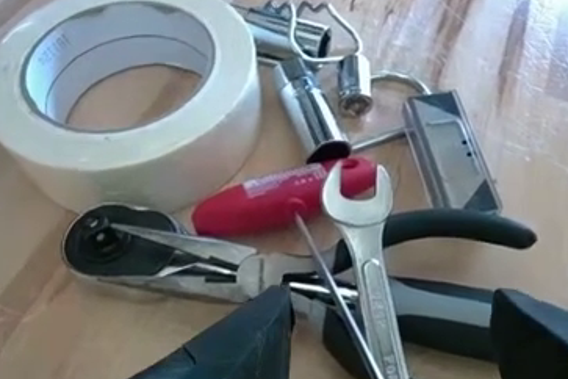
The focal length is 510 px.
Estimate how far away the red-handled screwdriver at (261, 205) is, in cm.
21.6
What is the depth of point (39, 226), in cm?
22.6
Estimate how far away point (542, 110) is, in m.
0.263
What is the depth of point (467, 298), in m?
0.187
